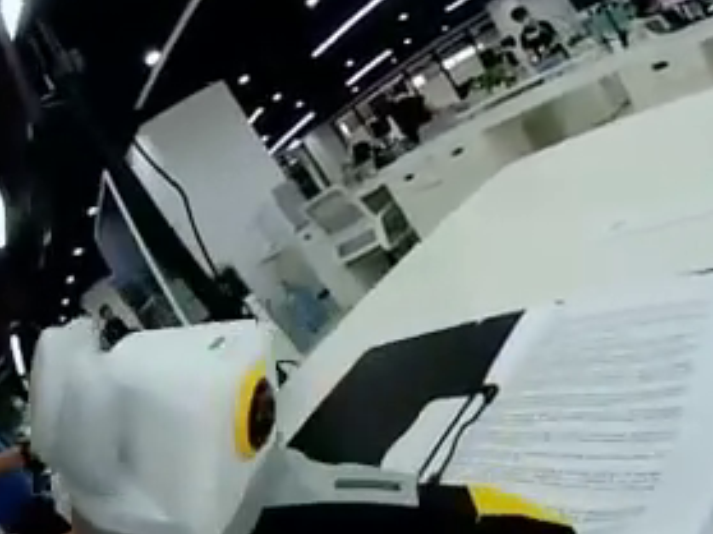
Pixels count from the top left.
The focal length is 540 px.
What's the distance between the surface at (320, 198) and the surface at (619, 282)?
326 cm

Next, the distance between the surface at (660, 57) and the surface at (228, 198).
368 cm

Work out how far the surface at (660, 57) is from the camera's viewpoint.
192 cm

distance the surface at (328, 131) and the surface at (190, 157)
164 cm

Checking: how far is the surface at (619, 282) from my camera right now?
38 cm

How much distance separates the camera from the surface at (328, 131)?
578 cm

